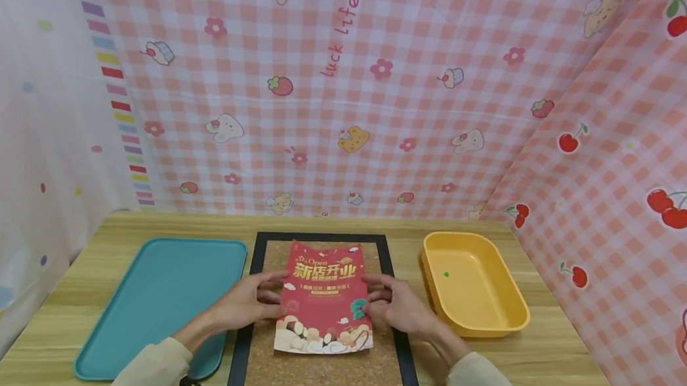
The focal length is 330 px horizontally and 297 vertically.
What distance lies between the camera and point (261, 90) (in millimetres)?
589

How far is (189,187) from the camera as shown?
2.447 ft

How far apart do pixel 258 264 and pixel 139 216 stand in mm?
339

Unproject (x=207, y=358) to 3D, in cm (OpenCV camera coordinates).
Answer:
(-22.5, 30.5, 54.2)

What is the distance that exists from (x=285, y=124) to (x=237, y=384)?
50.5 centimetres

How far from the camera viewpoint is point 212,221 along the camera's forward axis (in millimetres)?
781

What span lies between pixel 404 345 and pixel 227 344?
1.000 feet

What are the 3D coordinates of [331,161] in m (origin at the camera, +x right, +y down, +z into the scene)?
(-0.028, -0.078, 0.733)

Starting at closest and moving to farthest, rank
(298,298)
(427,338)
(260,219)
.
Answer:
1. (427,338)
2. (298,298)
3. (260,219)

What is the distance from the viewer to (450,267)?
72.6cm

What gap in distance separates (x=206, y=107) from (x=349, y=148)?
0.296 m

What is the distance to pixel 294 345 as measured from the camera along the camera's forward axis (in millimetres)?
545

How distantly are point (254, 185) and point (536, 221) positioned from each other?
0.659 metres

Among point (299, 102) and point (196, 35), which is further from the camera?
point (299, 102)

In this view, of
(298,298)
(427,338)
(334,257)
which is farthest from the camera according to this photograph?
(334,257)

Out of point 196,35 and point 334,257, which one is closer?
point 196,35

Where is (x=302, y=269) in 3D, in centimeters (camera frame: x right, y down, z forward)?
(-8.4, 17.5, 67.0)

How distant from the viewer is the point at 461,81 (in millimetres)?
614

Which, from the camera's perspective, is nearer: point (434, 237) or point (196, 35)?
point (196, 35)

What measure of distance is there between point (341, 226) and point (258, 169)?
24.8 centimetres

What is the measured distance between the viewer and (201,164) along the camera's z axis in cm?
70.4

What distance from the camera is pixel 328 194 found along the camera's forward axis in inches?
31.22

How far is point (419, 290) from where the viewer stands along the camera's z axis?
2.475 ft
